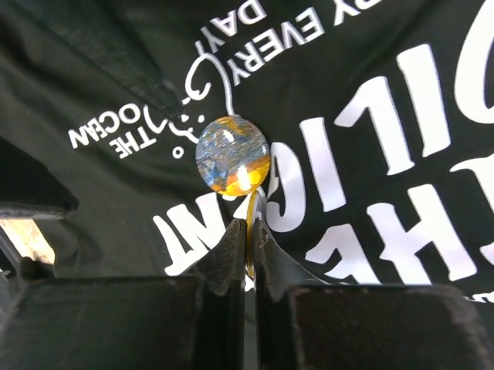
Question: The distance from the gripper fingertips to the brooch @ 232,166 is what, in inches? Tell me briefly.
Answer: About 1.4 in straight-line.

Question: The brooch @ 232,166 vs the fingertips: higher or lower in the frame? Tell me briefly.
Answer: In the frame, the brooch @ 232,166 appears higher than the fingertips.

